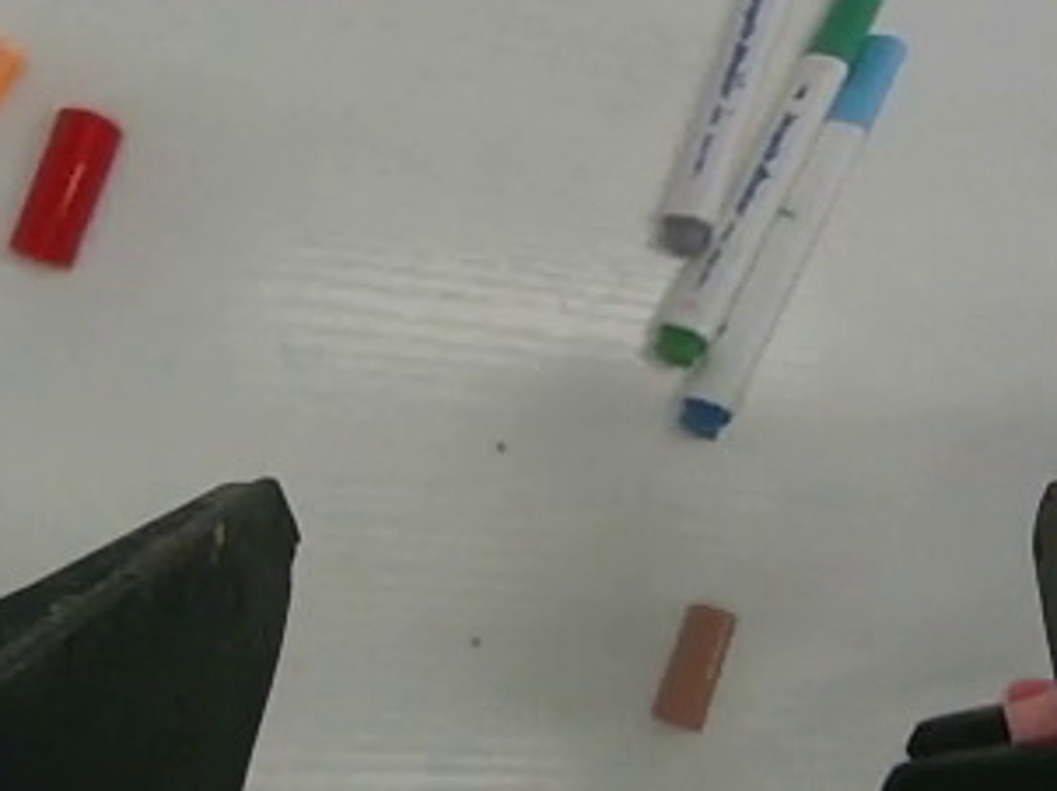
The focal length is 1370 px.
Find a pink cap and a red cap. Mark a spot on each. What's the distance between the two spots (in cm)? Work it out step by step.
Pink cap: at (1030, 715), depth ≈ 26.1 cm
Red cap: at (64, 187), depth ≈ 26.6 cm
Gap in the image plane ≈ 21.3 cm
Depth gap = 26.6 - 26.1 = 0.5 cm
Distance = √(gap in the image plane² + depth gap²) = √(21.3² + 0.5²) = 21.3 cm
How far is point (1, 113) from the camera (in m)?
0.266
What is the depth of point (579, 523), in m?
0.328
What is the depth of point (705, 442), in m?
0.347
